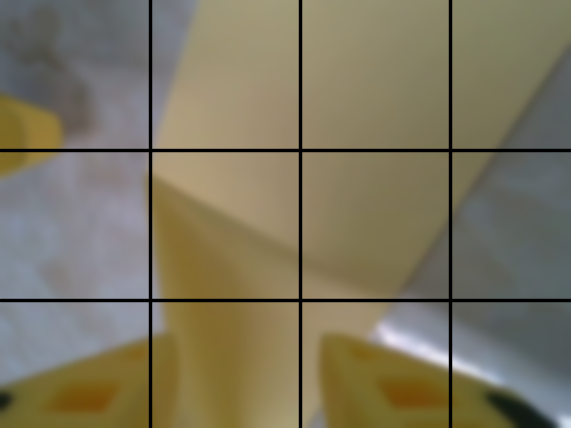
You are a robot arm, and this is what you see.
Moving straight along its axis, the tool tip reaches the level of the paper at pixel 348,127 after 0.042 meters.
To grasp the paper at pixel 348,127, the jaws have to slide right.
